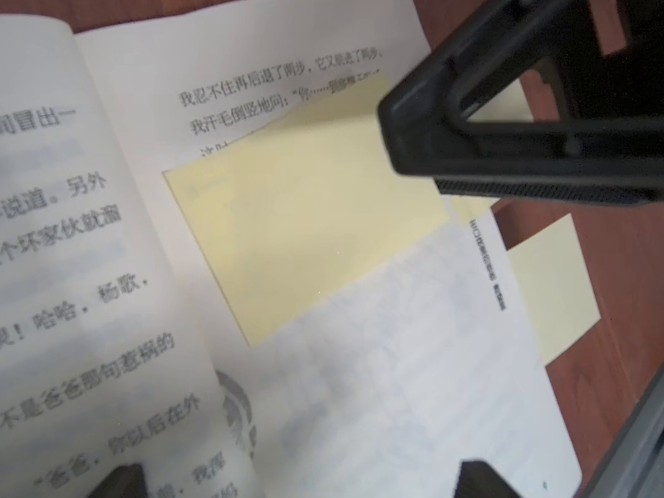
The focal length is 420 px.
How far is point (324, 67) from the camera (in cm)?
15.7
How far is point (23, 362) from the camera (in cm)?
10.1
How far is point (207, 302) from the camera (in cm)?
12.6
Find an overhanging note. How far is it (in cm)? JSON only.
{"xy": [299, 208], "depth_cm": 14.2}
